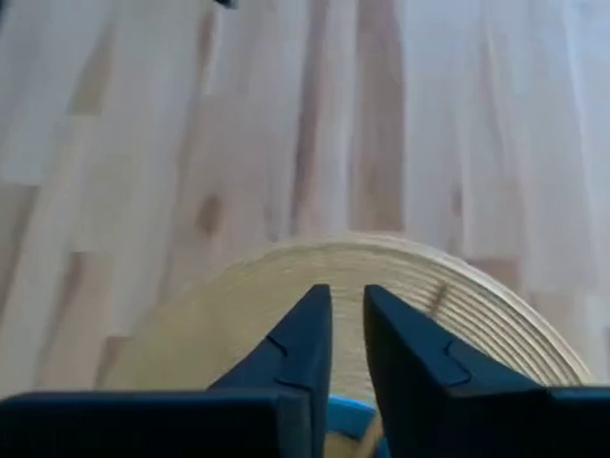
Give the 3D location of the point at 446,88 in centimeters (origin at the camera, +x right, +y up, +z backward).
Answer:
(11.9, 11.8, -34.1)

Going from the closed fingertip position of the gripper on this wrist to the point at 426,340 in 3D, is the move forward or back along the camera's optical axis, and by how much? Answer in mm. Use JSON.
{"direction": "back", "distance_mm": 36}

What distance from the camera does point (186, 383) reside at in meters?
0.294

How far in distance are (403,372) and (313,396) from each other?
0.065 feet

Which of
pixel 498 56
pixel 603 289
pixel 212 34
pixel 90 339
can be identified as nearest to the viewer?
pixel 603 289

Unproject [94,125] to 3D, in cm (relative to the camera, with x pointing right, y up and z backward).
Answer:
(-18.9, 9.3, -37.2)

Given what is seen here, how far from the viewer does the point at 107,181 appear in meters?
0.353

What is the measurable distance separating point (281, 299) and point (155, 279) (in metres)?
0.102

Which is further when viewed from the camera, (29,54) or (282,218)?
(29,54)

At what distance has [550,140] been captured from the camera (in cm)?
31.7

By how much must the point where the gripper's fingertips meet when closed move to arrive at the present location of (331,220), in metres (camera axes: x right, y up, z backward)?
(0.008, 0.025, -0.210)

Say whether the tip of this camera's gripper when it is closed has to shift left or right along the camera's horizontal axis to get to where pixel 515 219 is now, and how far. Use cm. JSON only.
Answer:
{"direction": "right", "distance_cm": 14.4}

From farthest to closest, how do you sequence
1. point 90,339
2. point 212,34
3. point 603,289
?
point 212,34 > point 90,339 > point 603,289

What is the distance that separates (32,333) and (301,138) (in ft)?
0.863

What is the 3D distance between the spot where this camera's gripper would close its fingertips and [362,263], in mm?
197

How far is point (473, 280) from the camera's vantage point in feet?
0.952

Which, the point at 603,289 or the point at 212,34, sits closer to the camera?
the point at 603,289

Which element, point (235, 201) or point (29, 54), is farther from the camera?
point (29, 54)

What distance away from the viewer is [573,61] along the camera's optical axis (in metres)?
0.335

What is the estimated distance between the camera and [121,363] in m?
0.303

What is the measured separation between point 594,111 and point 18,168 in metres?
0.489

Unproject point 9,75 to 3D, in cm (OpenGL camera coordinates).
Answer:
(-28.7, 14.9, -40.1)

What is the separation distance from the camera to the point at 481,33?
1.158 feet

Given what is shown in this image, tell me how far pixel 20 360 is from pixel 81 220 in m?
0.116

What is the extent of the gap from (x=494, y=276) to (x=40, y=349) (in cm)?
34.5

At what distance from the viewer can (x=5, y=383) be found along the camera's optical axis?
1.021ft

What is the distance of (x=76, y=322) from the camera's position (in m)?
0.319
